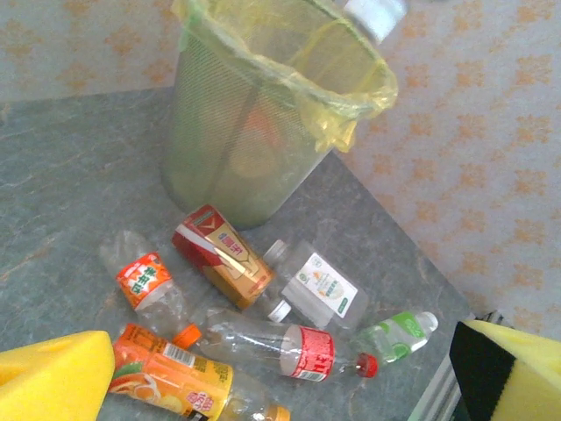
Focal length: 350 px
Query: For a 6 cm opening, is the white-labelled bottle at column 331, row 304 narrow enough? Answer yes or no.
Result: no
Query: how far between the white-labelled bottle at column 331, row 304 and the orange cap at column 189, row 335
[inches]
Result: It's about 7.7 in.
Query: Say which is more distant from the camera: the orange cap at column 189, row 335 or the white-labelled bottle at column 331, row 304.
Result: The white-labelled bottle is the farther one.
